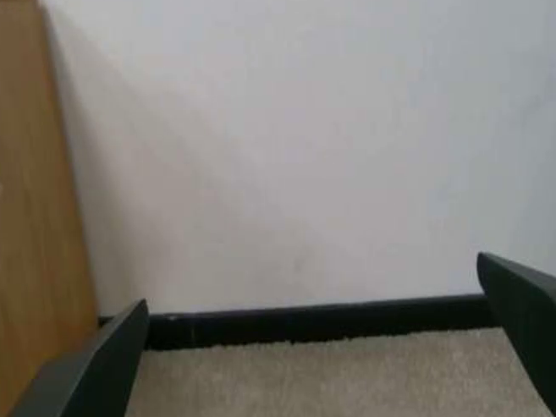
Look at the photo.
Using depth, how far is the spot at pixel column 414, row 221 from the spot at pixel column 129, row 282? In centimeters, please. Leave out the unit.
45.9

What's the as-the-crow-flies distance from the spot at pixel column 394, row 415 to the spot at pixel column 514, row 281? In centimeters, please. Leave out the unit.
52.4

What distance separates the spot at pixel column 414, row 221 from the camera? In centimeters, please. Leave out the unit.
63.5

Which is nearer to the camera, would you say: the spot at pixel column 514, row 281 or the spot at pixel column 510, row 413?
spot at pixel column 514, row 281

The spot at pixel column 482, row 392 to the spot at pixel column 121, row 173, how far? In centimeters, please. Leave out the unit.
59.0

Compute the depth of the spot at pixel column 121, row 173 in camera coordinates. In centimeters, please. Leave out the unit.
60.7

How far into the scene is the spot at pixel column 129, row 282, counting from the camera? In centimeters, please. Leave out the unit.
65.7

